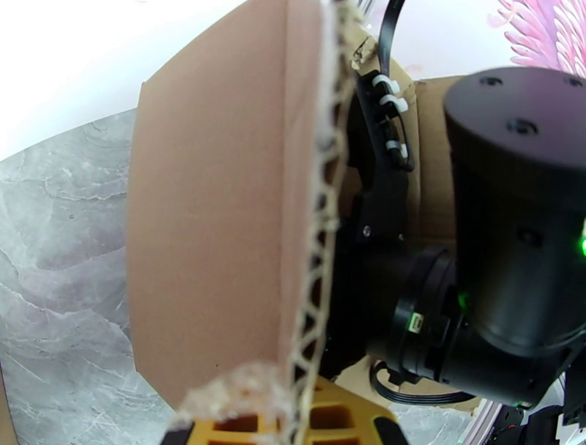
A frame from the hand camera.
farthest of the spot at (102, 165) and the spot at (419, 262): the spot at (102, 165)
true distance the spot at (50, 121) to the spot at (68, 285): 26.8 centimeters
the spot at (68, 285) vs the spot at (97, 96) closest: the spot at (68, 285)
